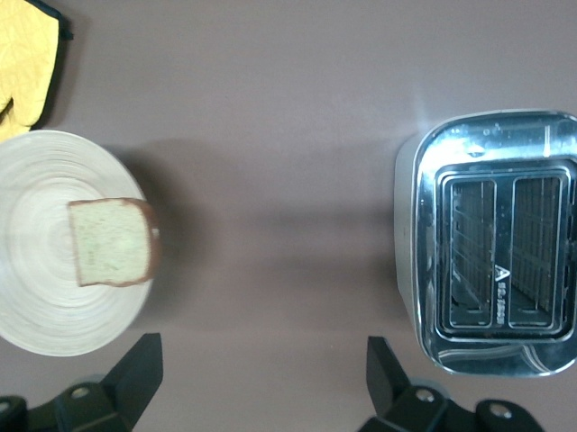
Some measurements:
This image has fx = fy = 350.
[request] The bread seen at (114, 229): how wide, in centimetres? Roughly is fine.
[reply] About 11 cm, judging by the image.
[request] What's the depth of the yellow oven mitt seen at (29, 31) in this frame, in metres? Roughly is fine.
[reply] 0.53 m or so.
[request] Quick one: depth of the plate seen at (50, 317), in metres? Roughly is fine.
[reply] 0.54 m, roughly.
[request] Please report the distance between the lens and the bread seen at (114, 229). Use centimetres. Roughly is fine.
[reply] 44 cm from the camera.
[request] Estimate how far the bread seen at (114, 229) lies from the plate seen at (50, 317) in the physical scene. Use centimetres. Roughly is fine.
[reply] It comes to 23 cm.
